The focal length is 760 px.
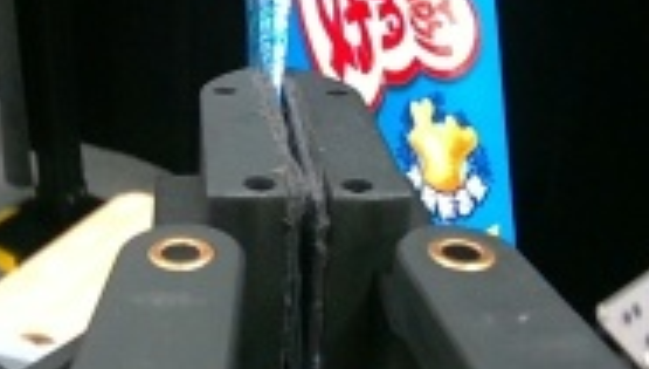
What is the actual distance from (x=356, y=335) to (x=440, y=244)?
1.7 cm

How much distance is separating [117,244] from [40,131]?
41.46 inches

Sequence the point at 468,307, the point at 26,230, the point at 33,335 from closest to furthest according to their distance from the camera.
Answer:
the point at 468,307
the point at 33,335
the point at 26,230

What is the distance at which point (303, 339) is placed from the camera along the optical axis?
93 mm

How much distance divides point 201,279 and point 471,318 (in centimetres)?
2.5

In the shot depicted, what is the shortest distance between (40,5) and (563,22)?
1.028 m

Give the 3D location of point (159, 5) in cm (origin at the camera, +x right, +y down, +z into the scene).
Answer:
(-33.8, -36.7, 151.4)

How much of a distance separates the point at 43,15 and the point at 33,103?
211 millimetres

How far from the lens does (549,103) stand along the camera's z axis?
1.112 meters

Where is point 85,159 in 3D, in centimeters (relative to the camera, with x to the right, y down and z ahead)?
(-64.1, -6.5, 197.7)

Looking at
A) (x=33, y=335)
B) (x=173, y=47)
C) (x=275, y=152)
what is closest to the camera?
(x=275, y=152)

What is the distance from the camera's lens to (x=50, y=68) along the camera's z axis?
1.593m

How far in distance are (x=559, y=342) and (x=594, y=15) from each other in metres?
1.060

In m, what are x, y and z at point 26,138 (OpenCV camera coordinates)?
(-0.689, -0.105, 1.679)

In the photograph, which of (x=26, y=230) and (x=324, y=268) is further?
(x=26, y=230)

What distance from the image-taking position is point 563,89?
3.599 ft

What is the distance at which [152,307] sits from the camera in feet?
0.221

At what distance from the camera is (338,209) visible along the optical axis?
0.084 m

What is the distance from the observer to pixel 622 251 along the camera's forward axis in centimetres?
113.3

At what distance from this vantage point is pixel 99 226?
2.456 ft

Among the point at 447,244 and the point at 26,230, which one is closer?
the point at 447,244

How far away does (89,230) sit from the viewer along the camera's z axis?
743 mm
